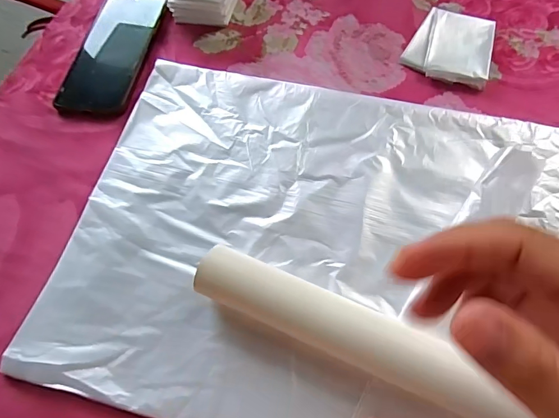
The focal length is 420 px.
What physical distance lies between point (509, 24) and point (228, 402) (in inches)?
17.48

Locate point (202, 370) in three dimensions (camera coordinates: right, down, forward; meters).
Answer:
(-0.054, 0.119, 0.335)

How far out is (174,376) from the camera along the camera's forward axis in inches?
13.31

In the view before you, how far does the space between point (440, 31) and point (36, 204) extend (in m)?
0.42

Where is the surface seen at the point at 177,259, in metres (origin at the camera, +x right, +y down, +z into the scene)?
(-0.083, 0.041, 0.373)

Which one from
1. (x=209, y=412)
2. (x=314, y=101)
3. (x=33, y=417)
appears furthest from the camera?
(x=314, y=101)

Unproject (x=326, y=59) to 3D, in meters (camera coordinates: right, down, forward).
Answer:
(0.050, -0.156, 0.428)

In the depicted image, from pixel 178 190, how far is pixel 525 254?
1.046 ft

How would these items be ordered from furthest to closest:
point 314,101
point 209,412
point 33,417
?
point 314,101 → point 33,417 → point 209,412

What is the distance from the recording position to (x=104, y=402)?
1.119 feet

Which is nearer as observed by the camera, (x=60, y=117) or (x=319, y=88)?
(x=319, y=88)

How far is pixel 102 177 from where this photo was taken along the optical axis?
1.350ft

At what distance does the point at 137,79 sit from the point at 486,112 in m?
0.35

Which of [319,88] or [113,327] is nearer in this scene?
[113,327]

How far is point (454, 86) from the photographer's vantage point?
1.292 ft

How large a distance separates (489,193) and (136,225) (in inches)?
11.62

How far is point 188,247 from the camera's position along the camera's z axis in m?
0.38

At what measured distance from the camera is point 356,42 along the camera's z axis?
0.43 meters

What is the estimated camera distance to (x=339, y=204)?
0.36m

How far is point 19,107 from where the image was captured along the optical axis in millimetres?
481

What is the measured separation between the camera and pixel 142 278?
0.37m

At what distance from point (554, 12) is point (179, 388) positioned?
507 millimetres
